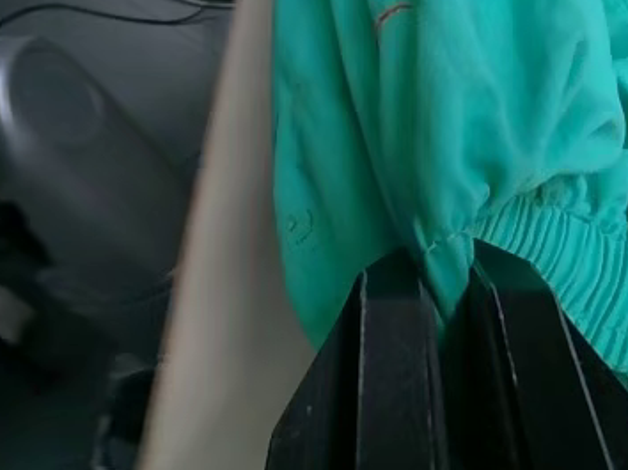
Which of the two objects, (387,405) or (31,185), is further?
(31,185)

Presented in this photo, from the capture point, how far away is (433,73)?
97 mm

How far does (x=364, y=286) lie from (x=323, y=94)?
49 millimetres

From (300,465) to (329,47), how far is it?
78 millimetres

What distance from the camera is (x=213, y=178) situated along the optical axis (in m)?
0.210

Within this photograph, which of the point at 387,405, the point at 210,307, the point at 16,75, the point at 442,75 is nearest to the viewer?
the point at 387,405

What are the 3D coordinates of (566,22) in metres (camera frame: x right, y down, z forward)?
(0.043, -0.037, 0.114)

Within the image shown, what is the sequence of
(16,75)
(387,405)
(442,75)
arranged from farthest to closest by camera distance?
1. (16,75)
2. (442,75)
3. (387,405)

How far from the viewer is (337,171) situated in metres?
0.112

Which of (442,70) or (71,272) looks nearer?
(442,70)

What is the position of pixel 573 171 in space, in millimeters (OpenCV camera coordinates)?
(43, -11, 112)

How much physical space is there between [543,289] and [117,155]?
0.380m

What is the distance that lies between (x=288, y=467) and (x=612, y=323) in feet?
0.236

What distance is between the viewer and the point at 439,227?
8.4cm

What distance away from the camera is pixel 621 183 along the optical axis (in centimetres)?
12.5

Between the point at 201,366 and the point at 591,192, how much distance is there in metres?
0.103

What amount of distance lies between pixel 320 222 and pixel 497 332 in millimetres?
46

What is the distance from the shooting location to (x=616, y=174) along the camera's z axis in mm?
125

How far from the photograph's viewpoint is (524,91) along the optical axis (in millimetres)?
109

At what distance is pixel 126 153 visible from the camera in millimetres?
434

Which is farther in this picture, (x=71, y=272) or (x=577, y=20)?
(x=71, y=272)

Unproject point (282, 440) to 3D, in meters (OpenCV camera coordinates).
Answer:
(-0.003, 0.019, 0.067)

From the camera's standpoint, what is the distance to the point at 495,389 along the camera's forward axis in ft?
0.223
